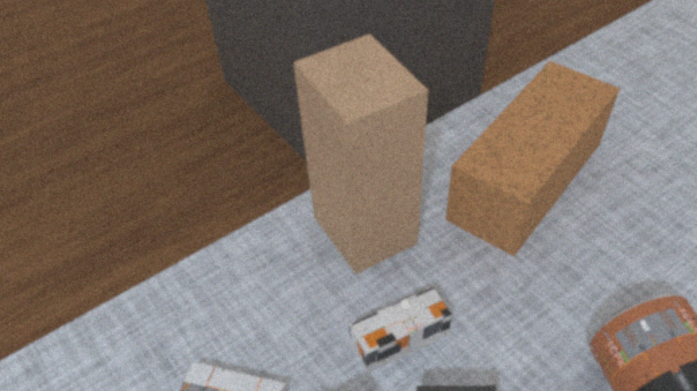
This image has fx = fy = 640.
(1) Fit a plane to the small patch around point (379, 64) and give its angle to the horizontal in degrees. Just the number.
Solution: 0
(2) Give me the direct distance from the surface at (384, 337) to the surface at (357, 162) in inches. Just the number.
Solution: 5
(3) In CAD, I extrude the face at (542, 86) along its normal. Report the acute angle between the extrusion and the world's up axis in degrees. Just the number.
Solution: 0
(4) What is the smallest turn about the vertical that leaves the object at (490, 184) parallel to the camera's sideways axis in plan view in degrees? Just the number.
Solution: 52
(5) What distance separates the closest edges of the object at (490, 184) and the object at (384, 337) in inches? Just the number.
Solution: 3
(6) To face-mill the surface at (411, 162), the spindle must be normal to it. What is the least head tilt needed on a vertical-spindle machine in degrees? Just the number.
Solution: 90
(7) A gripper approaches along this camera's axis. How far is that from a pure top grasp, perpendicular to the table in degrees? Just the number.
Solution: 43
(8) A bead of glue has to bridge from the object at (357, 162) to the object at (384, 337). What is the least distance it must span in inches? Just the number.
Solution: 2
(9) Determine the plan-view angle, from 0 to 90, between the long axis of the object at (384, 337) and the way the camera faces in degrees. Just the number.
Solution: 67
